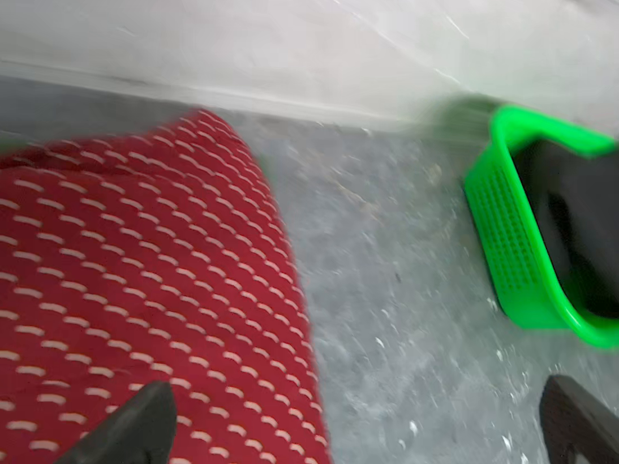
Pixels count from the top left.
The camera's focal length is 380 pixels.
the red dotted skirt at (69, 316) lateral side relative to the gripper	Left.
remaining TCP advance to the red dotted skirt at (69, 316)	7.8 centimeters.
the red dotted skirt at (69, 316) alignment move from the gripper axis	14.2 centimeters left, 4.6 centimeters down.
